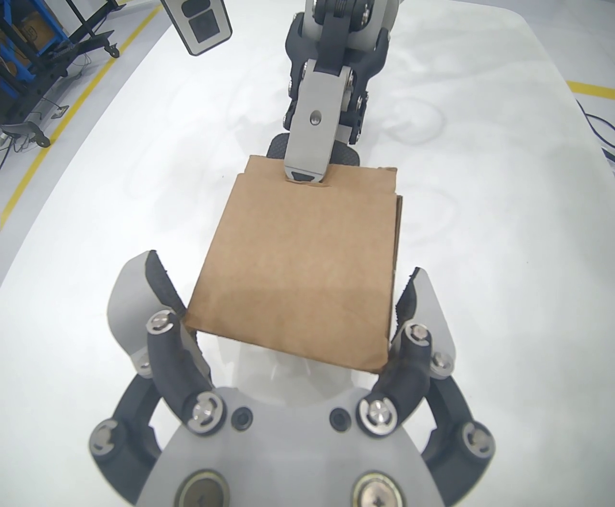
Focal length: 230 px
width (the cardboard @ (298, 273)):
8.1 cm
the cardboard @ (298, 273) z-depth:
9.4 cm
